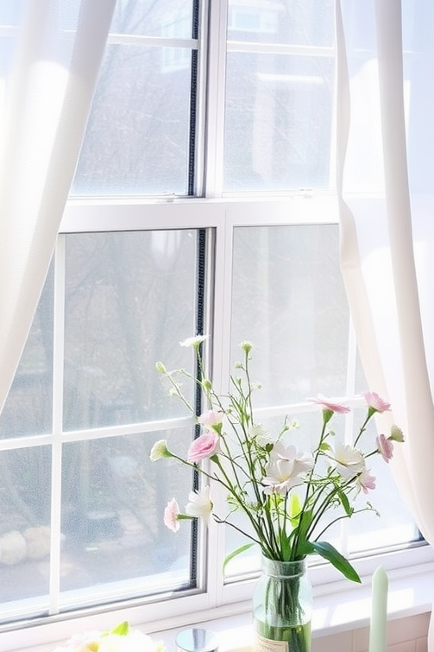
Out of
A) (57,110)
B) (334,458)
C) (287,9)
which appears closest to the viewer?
(57,110)

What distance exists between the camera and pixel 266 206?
167cm

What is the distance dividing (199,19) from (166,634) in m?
1.07

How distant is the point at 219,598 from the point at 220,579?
0.04 meters

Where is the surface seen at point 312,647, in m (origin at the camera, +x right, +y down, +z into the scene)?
(0.16, 0.54, 1.68)

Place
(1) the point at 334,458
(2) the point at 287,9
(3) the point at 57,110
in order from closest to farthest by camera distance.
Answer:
(3) the point at 57,110 < (1) the point at 334,458 < (2) the point at 287,9

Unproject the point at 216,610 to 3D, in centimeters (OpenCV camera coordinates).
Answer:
(0, 51, 177)

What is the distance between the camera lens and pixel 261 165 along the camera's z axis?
5.54 feet

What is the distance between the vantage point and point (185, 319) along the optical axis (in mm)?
1665

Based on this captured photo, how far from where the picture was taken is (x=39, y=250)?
1.20m

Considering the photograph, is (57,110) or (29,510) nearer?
(57,110)

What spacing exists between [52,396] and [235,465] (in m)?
0.32

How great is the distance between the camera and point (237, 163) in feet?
5.47

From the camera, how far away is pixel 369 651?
1.62 metres

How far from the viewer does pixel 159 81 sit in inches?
61.6

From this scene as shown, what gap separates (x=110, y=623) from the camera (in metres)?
1.67

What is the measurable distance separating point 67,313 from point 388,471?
0.75 meters

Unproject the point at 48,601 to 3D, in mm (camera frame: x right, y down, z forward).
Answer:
(-287, 463, 1642)

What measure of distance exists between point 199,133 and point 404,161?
0.38 metres

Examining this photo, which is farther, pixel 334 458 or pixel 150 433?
pixel 150 433

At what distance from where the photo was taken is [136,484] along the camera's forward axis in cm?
168

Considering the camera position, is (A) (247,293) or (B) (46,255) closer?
(B) (46,255)

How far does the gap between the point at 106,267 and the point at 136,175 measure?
0.54 feet
